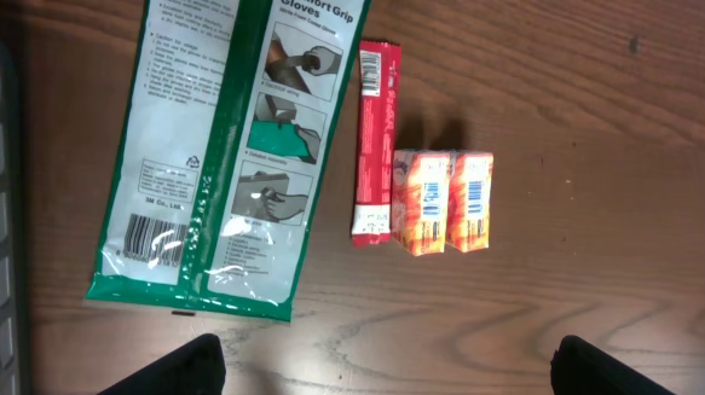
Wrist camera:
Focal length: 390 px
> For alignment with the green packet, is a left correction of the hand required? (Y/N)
Y.
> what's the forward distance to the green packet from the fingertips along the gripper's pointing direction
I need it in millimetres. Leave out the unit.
185
